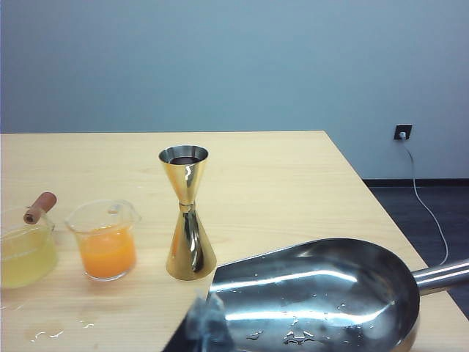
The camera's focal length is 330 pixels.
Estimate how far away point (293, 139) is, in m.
0.68
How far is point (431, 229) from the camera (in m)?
1.69
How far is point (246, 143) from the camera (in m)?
0.66
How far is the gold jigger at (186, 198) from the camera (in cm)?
32.8
